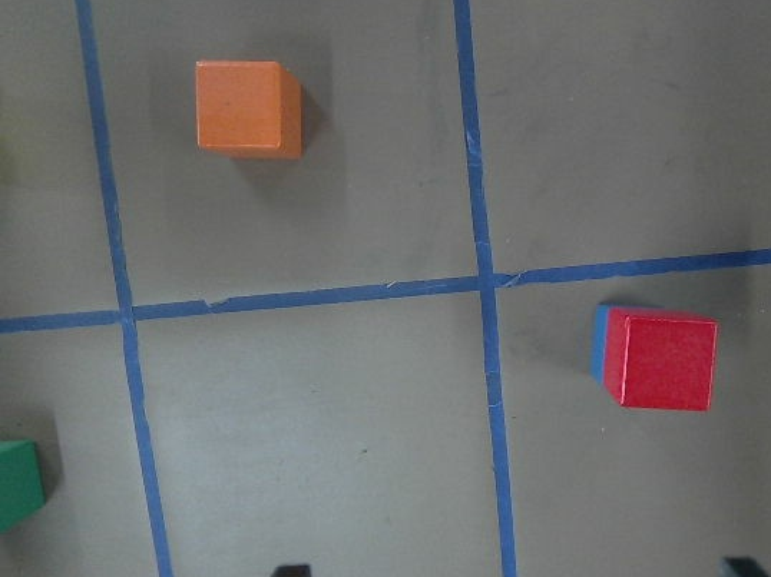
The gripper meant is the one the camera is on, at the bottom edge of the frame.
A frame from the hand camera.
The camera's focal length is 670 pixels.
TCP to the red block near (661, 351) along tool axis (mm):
192
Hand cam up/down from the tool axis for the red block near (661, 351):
up
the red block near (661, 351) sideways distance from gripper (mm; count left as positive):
-92
